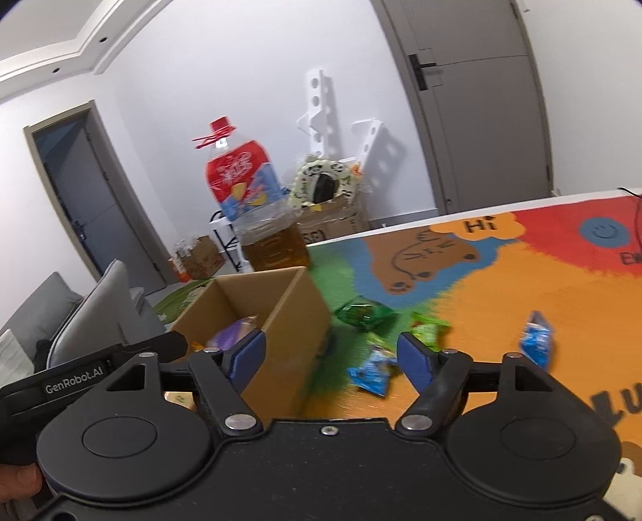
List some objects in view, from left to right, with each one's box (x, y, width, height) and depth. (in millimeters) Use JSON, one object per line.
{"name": "grey door", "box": [37, 122, 130, 173], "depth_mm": 2337}
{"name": "grey chair", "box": [47, 260, 118, 108], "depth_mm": 447}
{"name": "cardboard box", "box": [172, 267, 159, 158], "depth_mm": 282}
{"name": "cardboard box", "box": [177, 236, 48, 44], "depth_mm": 2447}
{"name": "large plastic oil bottle", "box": [195, 117, 114, 154], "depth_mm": 424}
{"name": "purple snack packet", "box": [205, 316, 52, 35], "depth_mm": 311}
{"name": "white plastic bracket", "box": [297, 69, 30, 87], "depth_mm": 1620}
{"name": "cardboard box", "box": [298, 195, 72, 49], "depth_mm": 1729}
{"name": "dark green snack packet", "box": [334, 296, 61, 35], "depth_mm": 332}
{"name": "white plastic bracket", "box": [341, 119, 42, 51], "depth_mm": 1620}
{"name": "blue snack packet", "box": [347, 333, 50, 64], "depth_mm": 265}
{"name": "grey door", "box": [382, 0, 169, 213], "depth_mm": 1338}
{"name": "bright green snack packet", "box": [410, 312, 40, 40], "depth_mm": 279}
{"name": "blue snack packet", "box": [520, 311, 33, 60], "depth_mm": 207}

